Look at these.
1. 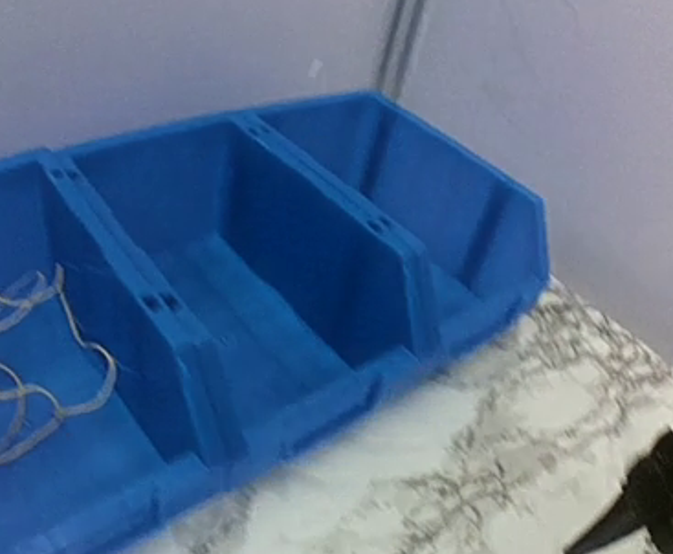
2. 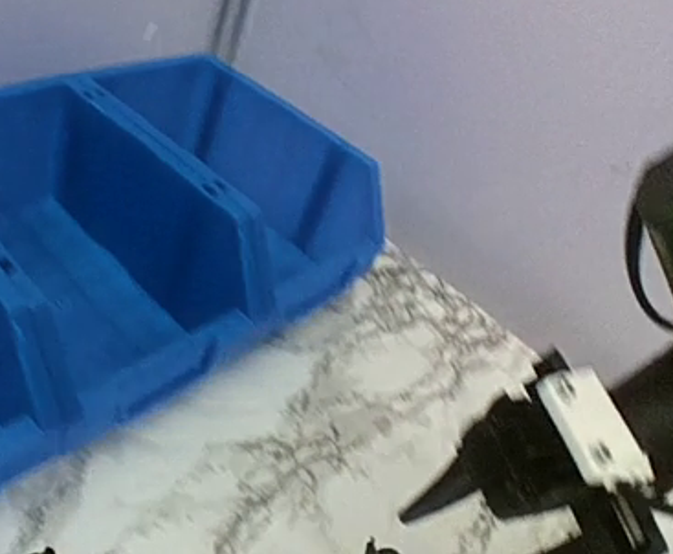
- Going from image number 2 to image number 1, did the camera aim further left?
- yes
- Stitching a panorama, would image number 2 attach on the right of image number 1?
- yes
